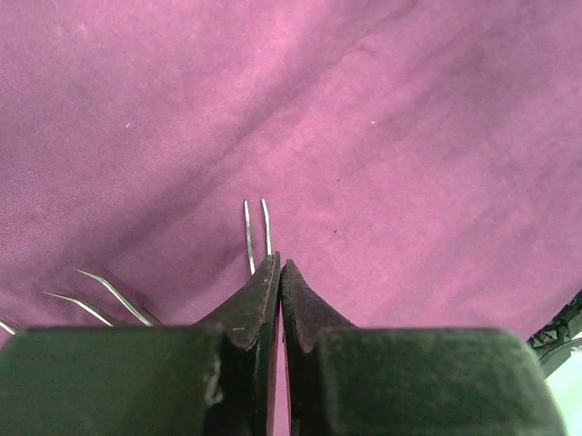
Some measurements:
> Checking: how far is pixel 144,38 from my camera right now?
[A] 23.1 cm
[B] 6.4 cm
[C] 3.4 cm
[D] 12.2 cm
D
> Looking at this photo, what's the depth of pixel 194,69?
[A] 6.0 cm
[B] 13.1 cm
B
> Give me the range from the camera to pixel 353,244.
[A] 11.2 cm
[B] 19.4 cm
B
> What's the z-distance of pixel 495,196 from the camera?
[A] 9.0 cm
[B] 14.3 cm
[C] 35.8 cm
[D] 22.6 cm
D
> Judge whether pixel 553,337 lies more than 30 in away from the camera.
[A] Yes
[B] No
B
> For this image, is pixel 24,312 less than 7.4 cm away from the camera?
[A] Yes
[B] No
B
